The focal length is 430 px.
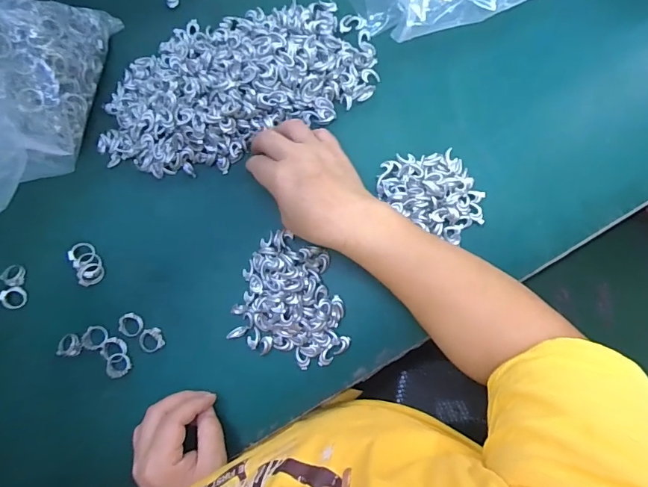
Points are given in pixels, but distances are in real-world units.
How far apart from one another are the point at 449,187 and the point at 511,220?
6.7 centimetres

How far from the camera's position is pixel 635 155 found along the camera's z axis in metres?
0.40

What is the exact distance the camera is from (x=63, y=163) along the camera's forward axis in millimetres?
417

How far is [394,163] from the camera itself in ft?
1.34

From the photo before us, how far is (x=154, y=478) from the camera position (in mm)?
341

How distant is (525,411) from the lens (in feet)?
0.81

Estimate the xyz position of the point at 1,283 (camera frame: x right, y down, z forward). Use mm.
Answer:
(-323, 40, 433)

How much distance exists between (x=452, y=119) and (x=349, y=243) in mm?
172

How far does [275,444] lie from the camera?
318 mm

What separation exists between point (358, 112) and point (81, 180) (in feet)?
0.94

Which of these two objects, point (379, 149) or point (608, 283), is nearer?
point (379, 149)

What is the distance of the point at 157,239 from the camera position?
0.44 meters

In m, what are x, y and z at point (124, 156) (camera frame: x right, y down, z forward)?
(-0.200, -0.087, 0.433)

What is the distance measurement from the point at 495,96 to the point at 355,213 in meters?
0.20

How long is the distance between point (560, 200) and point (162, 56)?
410mm

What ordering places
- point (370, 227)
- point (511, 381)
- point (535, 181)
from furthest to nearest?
point (535, 181), point (370, 227), point (511, 381)

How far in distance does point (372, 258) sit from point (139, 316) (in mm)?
240

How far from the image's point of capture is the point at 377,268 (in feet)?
1.13

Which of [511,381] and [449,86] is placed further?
[449,86]

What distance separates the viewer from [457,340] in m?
0.33

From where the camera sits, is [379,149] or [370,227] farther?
[379,149]

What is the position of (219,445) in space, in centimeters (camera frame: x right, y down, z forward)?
(-9.0, 17.4, 37.3)

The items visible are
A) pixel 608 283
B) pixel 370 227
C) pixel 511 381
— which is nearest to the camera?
pixel 511 381
